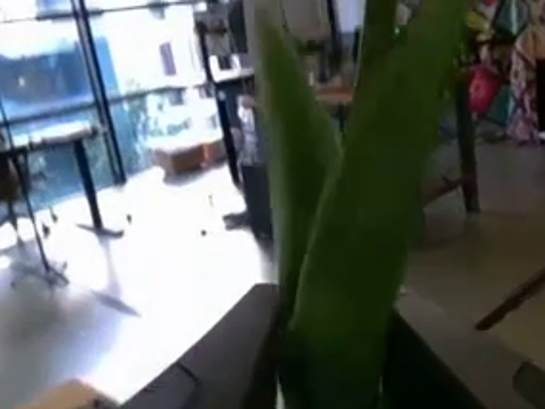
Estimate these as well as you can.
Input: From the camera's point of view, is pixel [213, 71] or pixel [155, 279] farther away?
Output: Pixel [213, 71].
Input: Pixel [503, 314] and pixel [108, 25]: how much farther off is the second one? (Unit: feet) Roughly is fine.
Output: 8 ft.
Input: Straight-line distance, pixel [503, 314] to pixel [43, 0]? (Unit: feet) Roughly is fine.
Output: 13 ft.
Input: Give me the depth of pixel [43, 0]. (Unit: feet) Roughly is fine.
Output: 16 ft.
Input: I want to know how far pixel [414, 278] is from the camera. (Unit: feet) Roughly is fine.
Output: 10 ft.
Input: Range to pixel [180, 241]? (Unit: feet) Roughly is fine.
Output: 14 ft.
